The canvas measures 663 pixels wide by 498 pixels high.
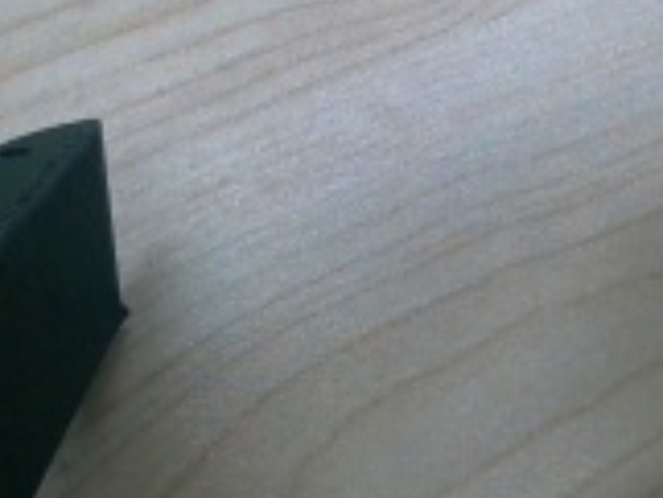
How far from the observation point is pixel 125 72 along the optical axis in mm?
117

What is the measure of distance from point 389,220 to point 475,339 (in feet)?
0.058

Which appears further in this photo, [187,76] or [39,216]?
[187,76]

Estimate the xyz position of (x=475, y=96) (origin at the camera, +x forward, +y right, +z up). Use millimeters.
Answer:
(114, 19, 20)

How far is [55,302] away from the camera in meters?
0.077

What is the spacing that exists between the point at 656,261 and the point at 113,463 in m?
0.065

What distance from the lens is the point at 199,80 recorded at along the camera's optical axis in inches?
4.57

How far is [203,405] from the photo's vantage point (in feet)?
0.329

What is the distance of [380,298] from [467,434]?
0.018m

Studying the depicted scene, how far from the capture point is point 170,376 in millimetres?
102

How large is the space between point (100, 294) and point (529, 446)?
48 millimetres

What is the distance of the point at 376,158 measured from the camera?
11.1 cm

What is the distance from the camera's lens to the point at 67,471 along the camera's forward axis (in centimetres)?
9.8

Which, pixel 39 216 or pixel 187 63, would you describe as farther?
pixel 187 63

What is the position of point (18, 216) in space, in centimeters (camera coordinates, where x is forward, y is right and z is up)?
(7.1, -2.4, 0.3)

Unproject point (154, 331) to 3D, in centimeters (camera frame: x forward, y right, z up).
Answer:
(10.4, -2.0, -0.9)

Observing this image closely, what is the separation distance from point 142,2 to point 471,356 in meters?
0.065

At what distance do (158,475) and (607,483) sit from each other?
0.047 m

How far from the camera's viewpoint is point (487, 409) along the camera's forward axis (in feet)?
0.325

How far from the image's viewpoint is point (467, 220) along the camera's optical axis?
0.107 m
